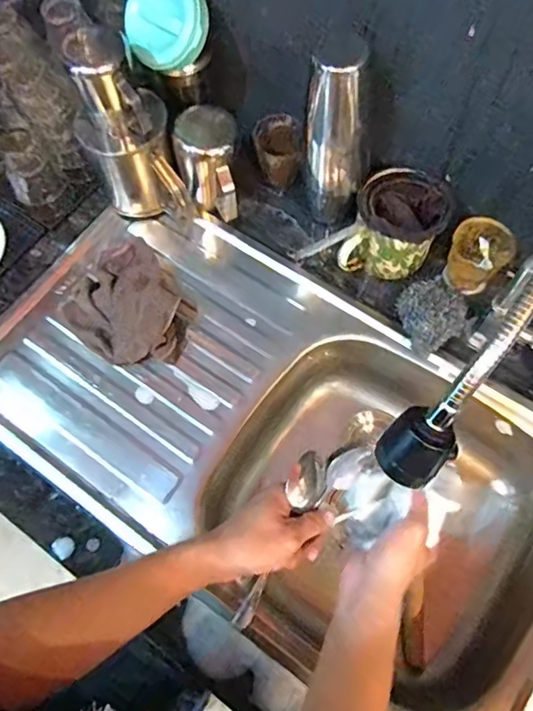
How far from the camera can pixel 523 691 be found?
52.7 cm

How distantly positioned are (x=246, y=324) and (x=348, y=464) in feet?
0.818

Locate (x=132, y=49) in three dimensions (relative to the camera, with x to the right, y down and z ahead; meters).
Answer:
(-0.162, -0.369, 0.653)

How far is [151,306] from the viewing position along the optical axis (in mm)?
656

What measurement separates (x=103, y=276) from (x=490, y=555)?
23.98 inches

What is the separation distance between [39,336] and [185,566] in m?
0.392

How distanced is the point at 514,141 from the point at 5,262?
2.124 feet

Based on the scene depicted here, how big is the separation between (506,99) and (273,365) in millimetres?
378

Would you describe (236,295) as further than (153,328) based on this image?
Yes

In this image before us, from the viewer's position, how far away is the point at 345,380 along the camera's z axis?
74.8cm

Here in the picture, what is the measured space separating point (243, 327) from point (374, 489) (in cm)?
27.4

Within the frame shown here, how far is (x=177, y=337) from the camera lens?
675mm

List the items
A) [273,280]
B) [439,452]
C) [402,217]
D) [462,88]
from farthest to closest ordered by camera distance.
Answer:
[273,280] → [402,217] → [462,88] → [439,452]

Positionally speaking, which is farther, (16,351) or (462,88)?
(16,351)

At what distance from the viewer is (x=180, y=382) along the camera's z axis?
2.192ft

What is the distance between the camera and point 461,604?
659 mm

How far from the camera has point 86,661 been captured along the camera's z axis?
0.412 meters

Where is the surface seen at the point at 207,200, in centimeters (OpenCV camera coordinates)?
(-8.3, -21.8, 75.9)

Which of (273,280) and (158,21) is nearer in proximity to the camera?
(158,21)

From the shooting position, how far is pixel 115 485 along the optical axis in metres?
0.629

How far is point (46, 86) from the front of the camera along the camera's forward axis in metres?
0.663

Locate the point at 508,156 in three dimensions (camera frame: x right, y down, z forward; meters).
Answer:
(0.254, -0.209, 0.566)

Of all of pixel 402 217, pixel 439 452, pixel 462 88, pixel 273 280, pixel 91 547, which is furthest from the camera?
pixel 273 280
